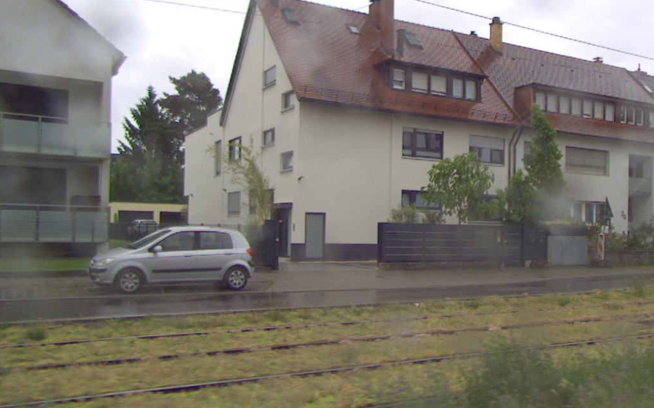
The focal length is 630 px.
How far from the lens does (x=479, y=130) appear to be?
3018 cm

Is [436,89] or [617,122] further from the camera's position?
[617,122]

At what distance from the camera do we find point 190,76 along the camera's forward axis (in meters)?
68.6

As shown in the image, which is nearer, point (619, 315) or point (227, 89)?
point (619, 315)

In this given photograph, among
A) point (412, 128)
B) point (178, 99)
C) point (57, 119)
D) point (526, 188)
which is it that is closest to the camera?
point (57, 119)

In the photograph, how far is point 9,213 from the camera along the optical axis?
2147 cm

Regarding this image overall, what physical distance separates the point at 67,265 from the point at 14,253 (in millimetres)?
4777

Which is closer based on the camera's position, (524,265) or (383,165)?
(524,265)

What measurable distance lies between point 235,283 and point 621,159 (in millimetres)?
27059

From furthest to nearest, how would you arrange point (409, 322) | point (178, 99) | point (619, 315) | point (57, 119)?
point (178, 99)
point (57, 119)
point (619, 315)
point (409, 322)

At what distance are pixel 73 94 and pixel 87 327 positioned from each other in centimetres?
1704

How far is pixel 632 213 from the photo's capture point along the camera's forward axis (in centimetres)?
3646

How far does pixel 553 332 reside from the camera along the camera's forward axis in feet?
29.5

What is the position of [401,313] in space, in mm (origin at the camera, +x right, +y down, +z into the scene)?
(1296, 1807, 10718)

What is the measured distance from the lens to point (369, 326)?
9.64 metres

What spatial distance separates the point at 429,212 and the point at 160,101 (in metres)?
53.0

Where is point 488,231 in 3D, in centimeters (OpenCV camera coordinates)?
(642, 105, 2447)

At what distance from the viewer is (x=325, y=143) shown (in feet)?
87.6

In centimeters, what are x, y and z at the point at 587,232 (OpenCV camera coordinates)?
(1203, 124, 2808)

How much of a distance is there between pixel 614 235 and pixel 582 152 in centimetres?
729

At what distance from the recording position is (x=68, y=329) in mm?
8965

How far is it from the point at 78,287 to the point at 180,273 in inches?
85.3

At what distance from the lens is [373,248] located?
27.6 m
